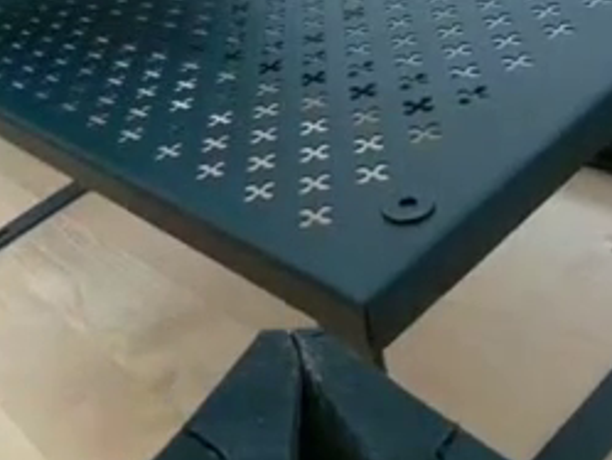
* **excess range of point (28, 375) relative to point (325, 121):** 154 mm.
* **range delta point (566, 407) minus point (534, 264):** -55 mm.
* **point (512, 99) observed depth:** 167 mm.
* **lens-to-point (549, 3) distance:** 197 mm.
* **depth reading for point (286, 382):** 86 mm.
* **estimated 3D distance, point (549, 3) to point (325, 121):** 65 mm.
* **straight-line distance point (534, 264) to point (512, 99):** 169 mm.
